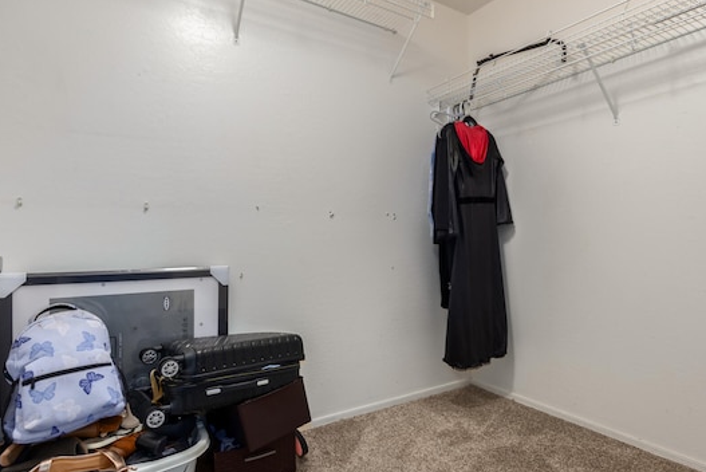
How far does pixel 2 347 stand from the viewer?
4.51 feet

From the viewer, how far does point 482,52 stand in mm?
2547

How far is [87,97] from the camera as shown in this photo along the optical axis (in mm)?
1549

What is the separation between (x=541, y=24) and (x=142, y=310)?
2.44 meters

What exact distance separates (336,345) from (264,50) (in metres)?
1.49

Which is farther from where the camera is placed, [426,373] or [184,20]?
[426,373]

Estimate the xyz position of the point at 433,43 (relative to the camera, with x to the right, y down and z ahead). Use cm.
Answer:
(49, -118, 247)

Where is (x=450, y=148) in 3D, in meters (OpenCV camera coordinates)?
(0.53, -0.48, 2.19)

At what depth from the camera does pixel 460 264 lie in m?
2.16

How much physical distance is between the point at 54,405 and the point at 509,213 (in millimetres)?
2167

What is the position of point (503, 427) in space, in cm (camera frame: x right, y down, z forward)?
(74, 94, 200)

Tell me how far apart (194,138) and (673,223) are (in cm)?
206

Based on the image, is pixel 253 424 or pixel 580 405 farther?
pixel 580 405

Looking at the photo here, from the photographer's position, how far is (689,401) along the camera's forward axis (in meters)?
1.67

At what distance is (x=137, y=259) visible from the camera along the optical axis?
1626mm

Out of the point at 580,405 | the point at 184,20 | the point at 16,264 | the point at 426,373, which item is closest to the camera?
the point at 16,264

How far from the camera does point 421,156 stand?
7.92ft

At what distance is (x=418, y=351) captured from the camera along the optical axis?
7.79ft

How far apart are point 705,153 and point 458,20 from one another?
1626 millimetres

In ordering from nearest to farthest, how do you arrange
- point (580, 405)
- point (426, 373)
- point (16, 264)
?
point (16, 264) < point (580, 405) < point (426, 373)

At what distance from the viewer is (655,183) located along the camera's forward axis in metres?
1.75

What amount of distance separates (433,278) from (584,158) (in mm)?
1021
